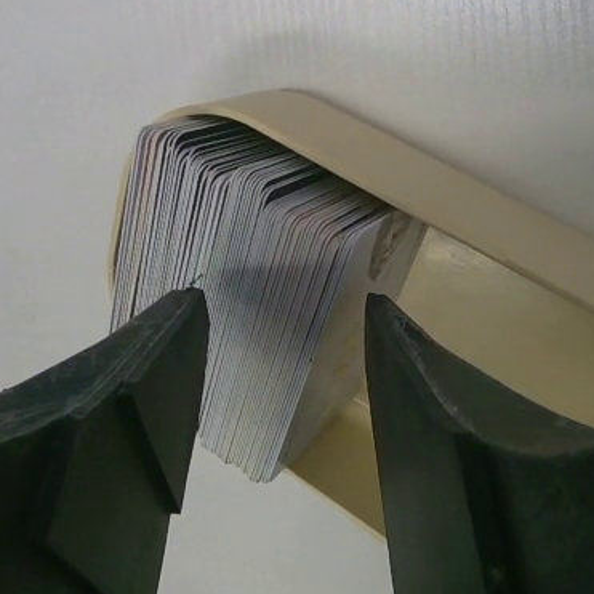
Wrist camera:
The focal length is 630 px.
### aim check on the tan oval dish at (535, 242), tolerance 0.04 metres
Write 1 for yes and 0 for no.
0

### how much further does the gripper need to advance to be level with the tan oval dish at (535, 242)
0.015 metres

